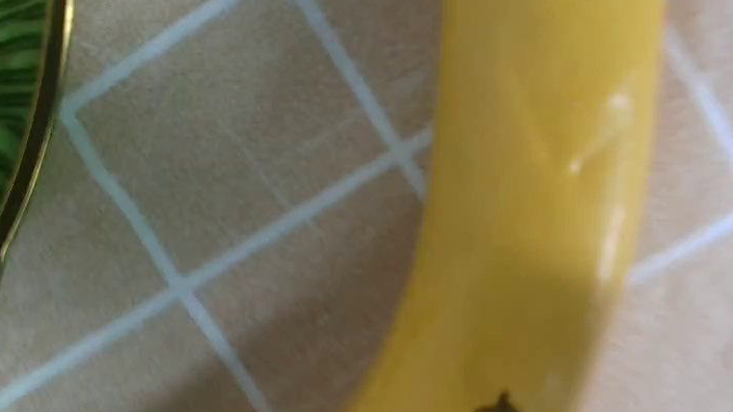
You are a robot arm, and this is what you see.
| point (197,359) distance from lens | 174 mm. |
| point (708,319) depth estimate | 167 mm. |
| point (565,207) vs point (293,271) closest | Point (565,207). |
| sensor-to-point (488,284) distance | 139 mm. |
| viewer distance to point (402,179) | 167 mm. |
| point (120,340) depth | 174 mm. |
| point (120,340) to point (565,207) dist | 87 mm. |
